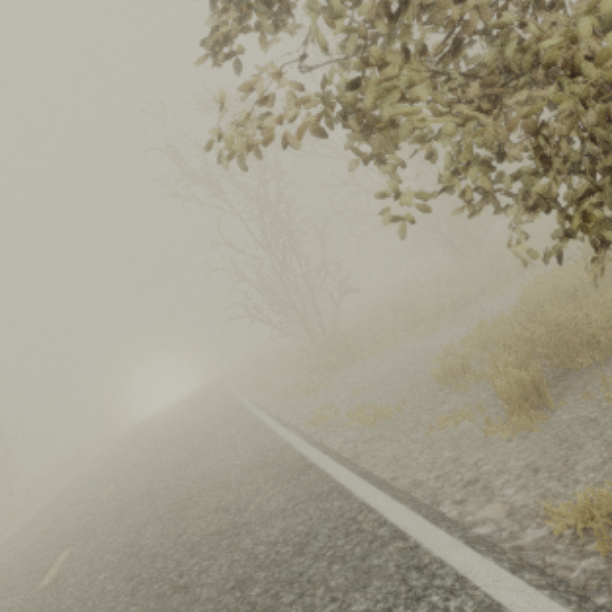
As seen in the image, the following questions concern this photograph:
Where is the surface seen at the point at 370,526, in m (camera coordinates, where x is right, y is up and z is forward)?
(0.43, -1.56, 4.37)

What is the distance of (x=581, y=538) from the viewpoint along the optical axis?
10.7 feet

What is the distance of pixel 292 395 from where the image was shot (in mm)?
14788

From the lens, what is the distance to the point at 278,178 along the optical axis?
2027 centimetres

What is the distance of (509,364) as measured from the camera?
6.25 m

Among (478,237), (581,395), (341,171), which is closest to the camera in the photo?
(581,395)

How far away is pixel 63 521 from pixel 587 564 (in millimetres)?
10983

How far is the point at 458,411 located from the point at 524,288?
127 inches

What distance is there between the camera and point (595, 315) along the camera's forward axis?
21.3 feet

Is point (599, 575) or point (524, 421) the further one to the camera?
point (524, 421)

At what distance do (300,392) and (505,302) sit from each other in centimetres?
476

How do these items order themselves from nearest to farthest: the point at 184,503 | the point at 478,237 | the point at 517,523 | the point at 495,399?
the point at 517,523 < the point at 495,399 < the point at 184,503 < the point at 478,237

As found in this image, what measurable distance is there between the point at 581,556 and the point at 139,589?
360 cm

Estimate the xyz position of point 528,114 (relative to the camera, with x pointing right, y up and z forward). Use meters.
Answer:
(0.89, 0.77, 2.82)

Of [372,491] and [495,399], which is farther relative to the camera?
[495,399]

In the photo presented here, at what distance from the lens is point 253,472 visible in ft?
25.5

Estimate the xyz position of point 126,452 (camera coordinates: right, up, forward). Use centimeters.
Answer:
(-609, -498, 2002)

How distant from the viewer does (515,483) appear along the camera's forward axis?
4404mm

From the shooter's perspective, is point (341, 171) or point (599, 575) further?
point (341, 171)

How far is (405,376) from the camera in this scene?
10129 mm

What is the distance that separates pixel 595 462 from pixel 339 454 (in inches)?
134
